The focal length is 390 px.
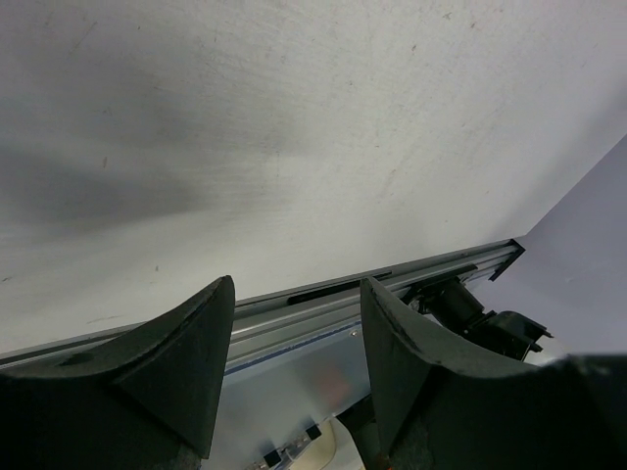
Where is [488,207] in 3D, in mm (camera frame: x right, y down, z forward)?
(200, -37, 433)

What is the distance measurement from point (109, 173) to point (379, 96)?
4.96 inches

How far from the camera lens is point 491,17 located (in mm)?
193

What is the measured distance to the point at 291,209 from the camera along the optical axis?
21.0 cm

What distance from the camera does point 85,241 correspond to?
0.146 metres

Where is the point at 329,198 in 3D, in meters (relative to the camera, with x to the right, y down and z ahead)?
(0.011, -0.024, 0.225)

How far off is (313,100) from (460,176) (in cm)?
20.0

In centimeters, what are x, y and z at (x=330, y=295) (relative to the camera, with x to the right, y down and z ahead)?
(1.8, 5.1, 35.4)

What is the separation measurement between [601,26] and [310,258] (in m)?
0.266

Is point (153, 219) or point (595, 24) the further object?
point (595, 24)

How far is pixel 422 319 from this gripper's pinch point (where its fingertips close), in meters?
0.061

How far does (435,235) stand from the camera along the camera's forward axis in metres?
0.391

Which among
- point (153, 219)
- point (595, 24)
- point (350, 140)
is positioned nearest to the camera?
point (153, 219)

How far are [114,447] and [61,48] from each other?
97 millimetres

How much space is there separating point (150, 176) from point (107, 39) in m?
0.050

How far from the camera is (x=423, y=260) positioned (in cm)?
44.9

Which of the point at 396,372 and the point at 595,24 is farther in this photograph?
the point at 595,24

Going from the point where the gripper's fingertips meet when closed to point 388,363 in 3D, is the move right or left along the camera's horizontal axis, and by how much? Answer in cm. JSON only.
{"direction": "right", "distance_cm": 2.4}

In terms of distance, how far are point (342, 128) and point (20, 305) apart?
0.156 meters

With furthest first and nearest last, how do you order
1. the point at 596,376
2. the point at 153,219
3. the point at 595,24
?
the point at 595,24
the point at 153,219
the point at 596,376

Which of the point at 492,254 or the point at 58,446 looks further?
the point at 492,254

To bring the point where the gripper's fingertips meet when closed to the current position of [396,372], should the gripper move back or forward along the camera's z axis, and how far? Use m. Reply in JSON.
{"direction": "back", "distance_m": 0.061}

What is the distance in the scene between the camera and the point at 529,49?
23.8 centimetres

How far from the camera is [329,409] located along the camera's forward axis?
84.1cm

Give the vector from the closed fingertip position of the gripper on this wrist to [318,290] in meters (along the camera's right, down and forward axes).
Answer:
(0.011, 0.026, 0.177)

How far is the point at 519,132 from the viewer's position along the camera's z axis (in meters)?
0.328

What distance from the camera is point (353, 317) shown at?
1.414 ft
